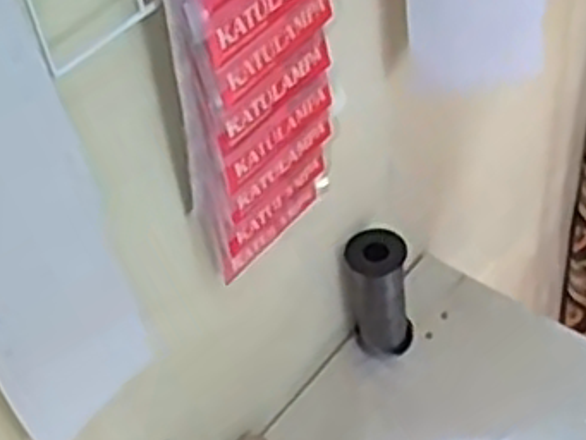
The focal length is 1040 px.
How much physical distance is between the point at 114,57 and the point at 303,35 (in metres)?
0.12

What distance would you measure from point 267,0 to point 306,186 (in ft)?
0.60

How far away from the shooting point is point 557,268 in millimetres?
1306

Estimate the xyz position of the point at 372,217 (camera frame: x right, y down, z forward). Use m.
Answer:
(0.065, -0.002, 0.851)

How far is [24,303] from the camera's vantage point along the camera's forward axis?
551 mm

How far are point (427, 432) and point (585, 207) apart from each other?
530 mm

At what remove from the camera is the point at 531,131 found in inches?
42.06

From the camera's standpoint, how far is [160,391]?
0.72 metres

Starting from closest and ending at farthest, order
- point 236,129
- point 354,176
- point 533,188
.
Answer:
point 236,129
point 354,176
point 533,188

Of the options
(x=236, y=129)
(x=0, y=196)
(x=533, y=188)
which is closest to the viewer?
(x=0, y=196)

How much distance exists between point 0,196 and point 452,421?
1.519ft

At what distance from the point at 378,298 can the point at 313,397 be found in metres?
0.10

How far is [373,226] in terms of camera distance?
0.85 m

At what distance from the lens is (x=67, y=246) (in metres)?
0.55

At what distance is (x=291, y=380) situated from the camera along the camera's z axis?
2.737 ft

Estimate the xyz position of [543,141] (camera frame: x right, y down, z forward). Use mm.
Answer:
(270, -85, 1113)

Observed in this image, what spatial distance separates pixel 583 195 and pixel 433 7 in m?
0.61

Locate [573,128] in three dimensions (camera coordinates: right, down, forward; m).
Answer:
(0.319, -0.105, 1.176)

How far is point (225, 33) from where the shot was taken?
1.807 ft

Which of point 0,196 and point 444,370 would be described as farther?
point 444,370

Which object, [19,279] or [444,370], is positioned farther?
[444,370]

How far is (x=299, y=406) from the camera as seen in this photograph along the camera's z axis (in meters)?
0.85
